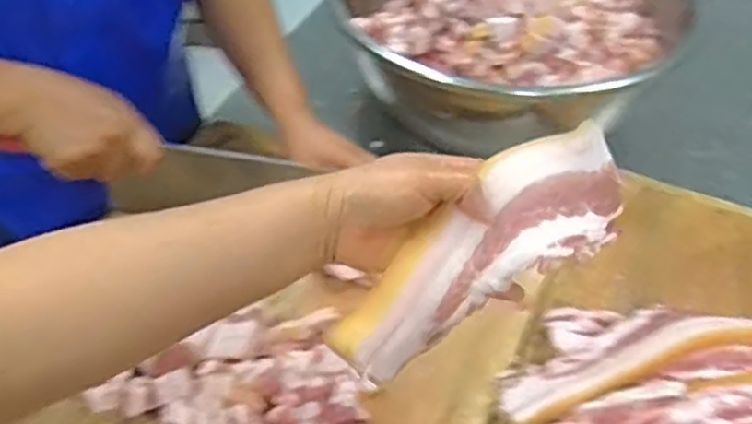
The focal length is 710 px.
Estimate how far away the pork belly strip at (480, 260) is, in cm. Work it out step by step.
Endpoints: (325, 338), (613, 159)
True span ≈ 20.0 cm
Apparent span = sqrt((613 - 325)^2 + (338 - 159)^2) = 339 px
Distance from the camera = focal length * true span / apparent span = 710 * 20.0 / 339 = 41.9 cm
